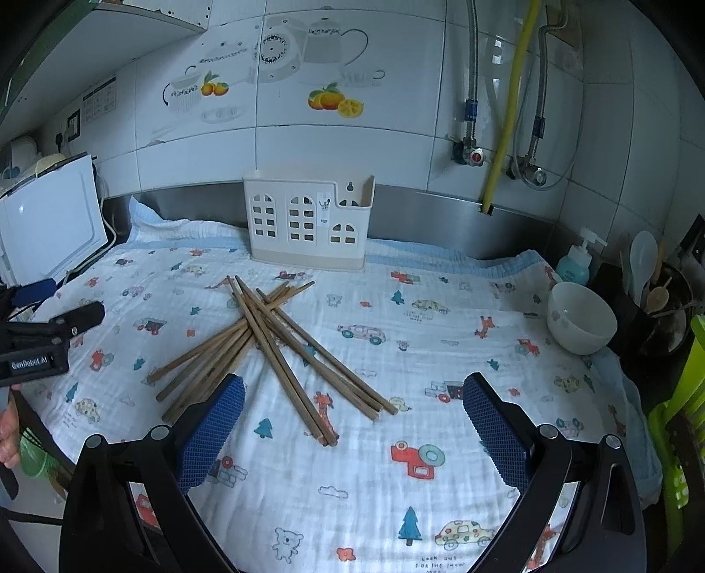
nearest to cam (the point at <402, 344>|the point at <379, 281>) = point at <402, 344>
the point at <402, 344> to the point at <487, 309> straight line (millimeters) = 155
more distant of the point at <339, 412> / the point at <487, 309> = point at <487, 309>
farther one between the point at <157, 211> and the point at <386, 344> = point at <157, 211>
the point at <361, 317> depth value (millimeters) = 336
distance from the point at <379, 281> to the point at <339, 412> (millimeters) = 225
